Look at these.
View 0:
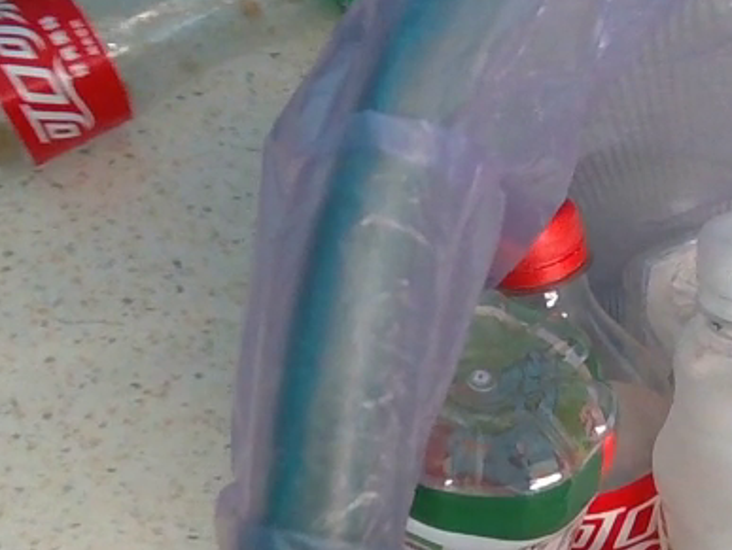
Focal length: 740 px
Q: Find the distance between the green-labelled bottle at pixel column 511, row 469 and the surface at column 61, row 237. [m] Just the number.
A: 0.258
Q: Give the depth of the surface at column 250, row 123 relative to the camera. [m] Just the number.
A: 0.373
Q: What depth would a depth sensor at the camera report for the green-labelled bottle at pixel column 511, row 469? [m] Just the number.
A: 0.146
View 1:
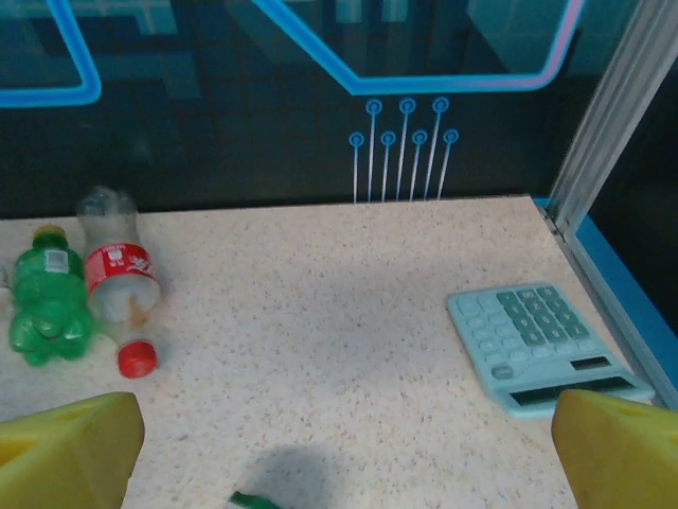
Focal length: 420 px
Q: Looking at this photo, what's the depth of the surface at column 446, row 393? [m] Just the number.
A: 0.348
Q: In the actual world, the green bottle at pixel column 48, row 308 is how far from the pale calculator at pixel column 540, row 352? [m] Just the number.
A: 0.416
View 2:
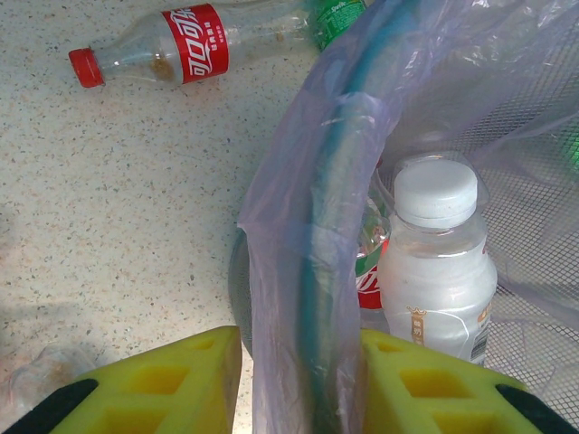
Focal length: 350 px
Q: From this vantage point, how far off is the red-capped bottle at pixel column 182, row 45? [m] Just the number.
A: 0.299
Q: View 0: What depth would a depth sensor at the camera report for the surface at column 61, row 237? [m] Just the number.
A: 0.339
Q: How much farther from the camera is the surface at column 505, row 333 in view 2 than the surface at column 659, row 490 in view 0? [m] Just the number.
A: 0.086
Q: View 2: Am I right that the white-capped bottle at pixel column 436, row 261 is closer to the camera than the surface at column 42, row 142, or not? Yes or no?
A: yes
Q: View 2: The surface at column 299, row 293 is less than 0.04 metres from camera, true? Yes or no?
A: no
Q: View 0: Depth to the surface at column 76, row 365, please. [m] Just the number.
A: 0.323
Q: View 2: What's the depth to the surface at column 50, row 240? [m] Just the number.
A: 0.296
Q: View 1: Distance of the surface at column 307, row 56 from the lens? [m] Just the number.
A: 0.406
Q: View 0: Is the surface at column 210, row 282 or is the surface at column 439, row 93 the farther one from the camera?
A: surface at column 210, row 282
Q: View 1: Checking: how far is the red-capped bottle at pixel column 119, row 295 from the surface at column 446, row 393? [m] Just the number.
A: 0.293
